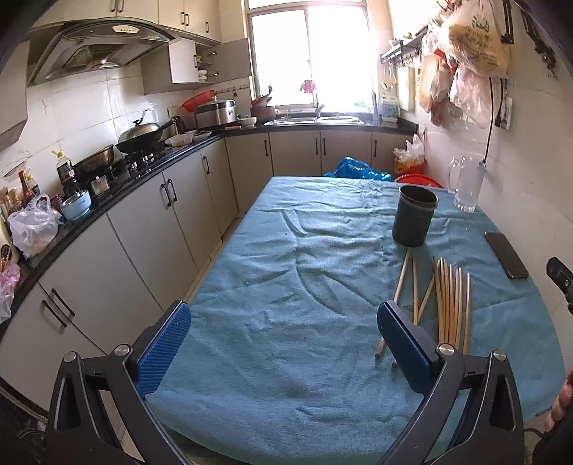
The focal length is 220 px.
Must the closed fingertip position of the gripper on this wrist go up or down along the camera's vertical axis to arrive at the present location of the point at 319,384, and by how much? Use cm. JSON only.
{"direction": "down", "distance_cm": 13.0}

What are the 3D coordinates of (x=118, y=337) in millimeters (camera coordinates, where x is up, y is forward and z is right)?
(-421, 657, -703)

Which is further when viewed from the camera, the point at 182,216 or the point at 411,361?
the point at 182,216

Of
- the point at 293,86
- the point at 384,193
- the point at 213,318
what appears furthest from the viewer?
the point at 293,86

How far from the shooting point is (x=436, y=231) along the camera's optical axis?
1.371 ft

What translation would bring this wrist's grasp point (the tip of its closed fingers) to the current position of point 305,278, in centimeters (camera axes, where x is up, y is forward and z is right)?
(-2.9, 21.6, 3.3)

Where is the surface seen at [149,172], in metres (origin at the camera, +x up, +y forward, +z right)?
(0.308, 0.855, -0.632)

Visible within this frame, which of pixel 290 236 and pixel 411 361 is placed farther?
pixel 290 236

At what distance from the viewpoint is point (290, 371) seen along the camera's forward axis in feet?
0.728

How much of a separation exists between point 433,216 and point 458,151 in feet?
2.080

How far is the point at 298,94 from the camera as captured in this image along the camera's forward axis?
176.5 cm

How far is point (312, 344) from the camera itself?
0.824ft

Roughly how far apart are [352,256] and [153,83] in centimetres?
176.1

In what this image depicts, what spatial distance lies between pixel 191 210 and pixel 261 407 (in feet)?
3.986

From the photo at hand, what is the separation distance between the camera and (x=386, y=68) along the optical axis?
130.2 centimetres

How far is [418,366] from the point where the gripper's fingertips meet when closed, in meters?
0.087

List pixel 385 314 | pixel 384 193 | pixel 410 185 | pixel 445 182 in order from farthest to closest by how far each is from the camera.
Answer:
1. pixel 445 182
2. pixel 384 193
3. pixel 410 185
4. pixel 385 314

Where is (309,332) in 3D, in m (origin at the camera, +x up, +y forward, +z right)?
(-0.122, 0.267, 0.032)

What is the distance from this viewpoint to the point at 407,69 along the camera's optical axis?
3.478 feet

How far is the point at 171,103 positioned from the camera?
4.847 feet

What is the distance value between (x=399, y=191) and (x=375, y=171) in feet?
2.064

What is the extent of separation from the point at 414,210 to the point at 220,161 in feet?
4.814

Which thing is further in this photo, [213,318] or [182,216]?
[182,216]

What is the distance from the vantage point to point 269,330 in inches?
10.68

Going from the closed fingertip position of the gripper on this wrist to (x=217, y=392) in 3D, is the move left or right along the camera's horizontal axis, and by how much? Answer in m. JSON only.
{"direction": "left", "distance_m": 0.077}

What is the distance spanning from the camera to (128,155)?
1.012 meters

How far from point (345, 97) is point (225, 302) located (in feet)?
6.787
